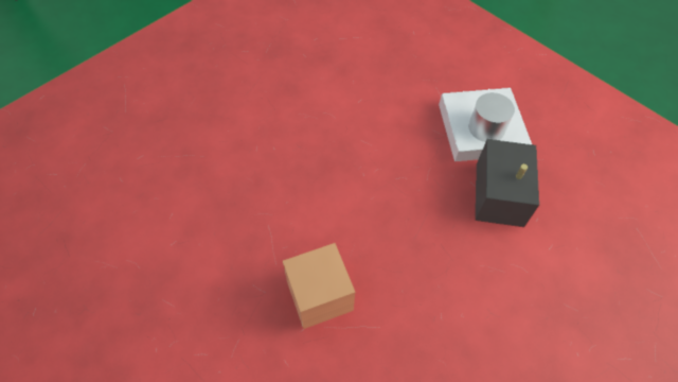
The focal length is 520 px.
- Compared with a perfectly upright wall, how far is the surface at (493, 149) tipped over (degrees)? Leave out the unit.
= 89
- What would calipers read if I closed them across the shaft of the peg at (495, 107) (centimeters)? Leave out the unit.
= 4
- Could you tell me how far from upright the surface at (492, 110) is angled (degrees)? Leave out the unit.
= 90
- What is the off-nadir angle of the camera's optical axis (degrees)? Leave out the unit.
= 31
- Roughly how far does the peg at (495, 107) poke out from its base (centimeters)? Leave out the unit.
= 3
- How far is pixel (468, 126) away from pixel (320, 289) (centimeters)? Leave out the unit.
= 23
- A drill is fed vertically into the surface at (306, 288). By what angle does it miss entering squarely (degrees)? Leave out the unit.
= 0
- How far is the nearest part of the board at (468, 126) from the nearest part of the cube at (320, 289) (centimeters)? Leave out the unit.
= 16
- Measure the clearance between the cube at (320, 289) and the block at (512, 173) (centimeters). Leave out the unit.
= 14
